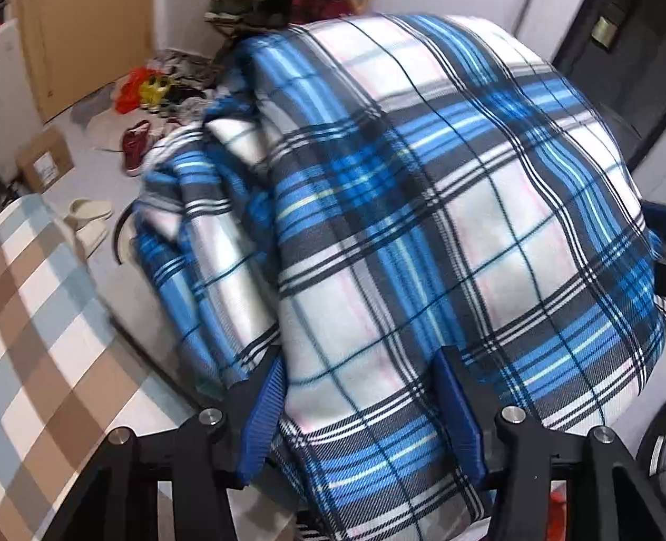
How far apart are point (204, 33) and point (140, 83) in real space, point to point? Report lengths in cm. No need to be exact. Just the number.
50

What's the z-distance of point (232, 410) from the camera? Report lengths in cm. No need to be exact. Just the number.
8

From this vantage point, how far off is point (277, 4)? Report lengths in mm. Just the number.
920

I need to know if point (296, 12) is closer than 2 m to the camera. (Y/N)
Y

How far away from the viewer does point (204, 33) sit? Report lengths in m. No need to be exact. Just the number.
1.43

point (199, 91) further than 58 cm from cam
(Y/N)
Y

